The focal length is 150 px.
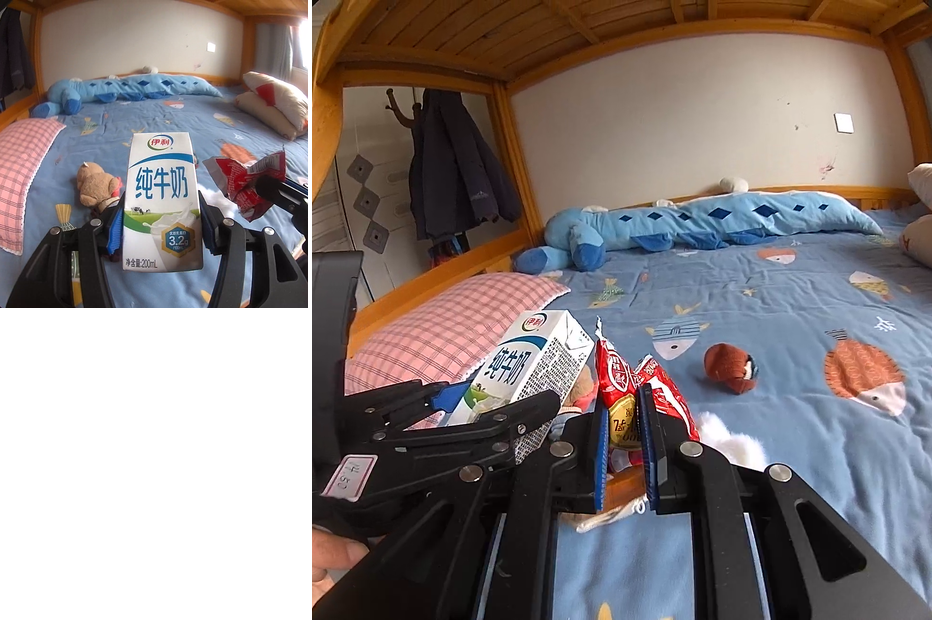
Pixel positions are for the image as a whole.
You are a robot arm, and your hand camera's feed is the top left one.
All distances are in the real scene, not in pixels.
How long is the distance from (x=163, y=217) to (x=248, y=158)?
47.2 centimetres

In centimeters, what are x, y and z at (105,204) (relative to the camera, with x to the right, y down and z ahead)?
(-9.4, 9.6, 25.5)

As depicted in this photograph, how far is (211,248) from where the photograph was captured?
62 millimetres

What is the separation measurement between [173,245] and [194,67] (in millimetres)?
1426

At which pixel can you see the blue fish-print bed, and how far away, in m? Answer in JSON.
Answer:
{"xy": [185, 123], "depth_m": 0.666}

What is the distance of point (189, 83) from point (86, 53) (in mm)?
868

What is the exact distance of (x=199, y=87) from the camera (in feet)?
3.436

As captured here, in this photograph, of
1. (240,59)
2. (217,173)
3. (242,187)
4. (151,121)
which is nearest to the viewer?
(242,187)

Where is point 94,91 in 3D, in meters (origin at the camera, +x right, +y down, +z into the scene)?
(-0.419, -0.441, 0.898)

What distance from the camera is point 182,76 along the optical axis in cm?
102.4

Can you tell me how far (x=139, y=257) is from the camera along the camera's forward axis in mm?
73

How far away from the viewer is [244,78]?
30.74 inches

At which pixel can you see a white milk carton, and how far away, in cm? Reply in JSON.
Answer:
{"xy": [161, 201], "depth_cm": 9.4}

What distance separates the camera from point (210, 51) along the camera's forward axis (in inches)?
42.66

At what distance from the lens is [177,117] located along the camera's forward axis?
722mm

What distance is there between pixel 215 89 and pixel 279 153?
1235 mm

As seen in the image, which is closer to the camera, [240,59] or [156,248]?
[156,248]

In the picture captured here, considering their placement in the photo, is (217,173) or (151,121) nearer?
(217,173)

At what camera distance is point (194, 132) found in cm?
59.1
